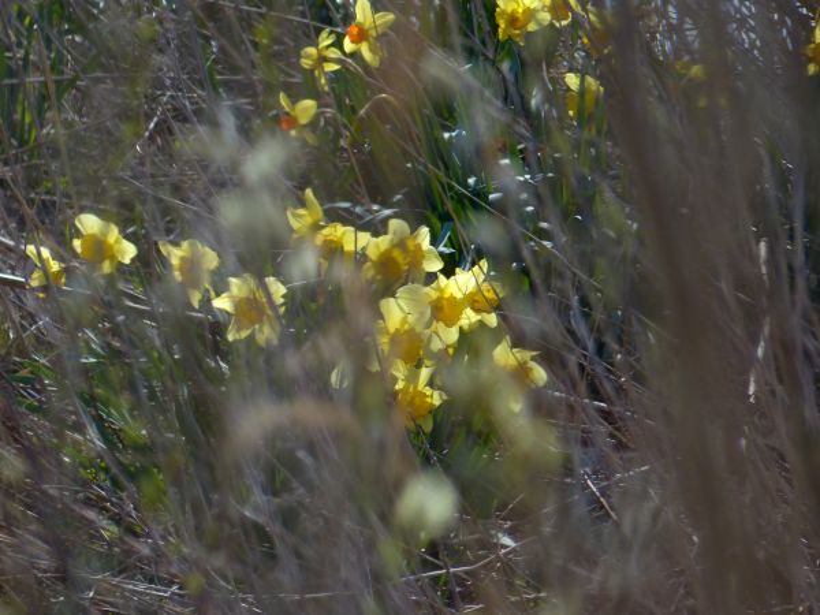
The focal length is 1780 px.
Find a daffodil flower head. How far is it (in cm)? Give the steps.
Position in the image: (401, 254)
Endpoints: (364, 267), (432, 246)
Size in pixels = sqrt((432 - 364)^2 + (267 - 246)^2) = 71 px
True size: about 7.5 cm
Depth = focal length * true size / size in pixels = 1780 * 7.5 / 71 = 188.0 cm
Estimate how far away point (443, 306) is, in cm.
180.7
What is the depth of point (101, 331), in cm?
210.3
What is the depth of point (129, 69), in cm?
170.4
